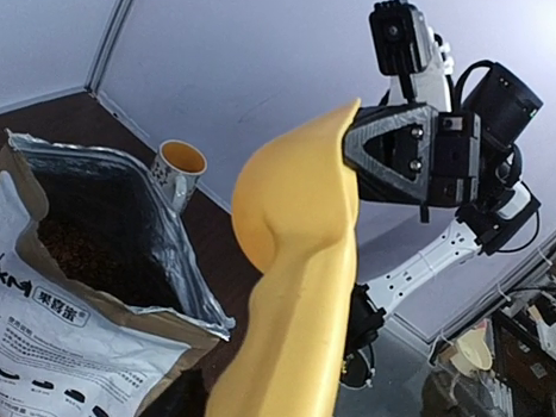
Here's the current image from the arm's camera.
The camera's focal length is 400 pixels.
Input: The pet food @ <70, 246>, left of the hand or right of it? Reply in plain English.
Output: To reach the pet food @ <70, 246>, the hand has to go left.
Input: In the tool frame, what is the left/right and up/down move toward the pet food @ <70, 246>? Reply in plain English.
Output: Aligning the claw with the pet food @ <70, 246> in the end effector's frame takes 0.227 m left and 0.098 m down.
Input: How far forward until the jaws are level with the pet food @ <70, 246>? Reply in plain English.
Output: Ignoring sideways offset, the pet food @ <70, 246> is ahead of the fingertips along the approach axis by 0.205 m.
